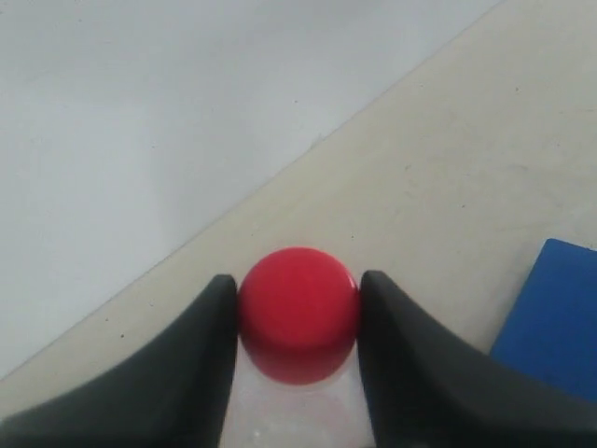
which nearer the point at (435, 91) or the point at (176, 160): point at (176, 160)
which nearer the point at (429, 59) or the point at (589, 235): point at (589, 235)
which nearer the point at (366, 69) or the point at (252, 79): point at (252, 79)
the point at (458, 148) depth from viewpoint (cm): 47.7
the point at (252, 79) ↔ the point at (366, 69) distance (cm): 16.6
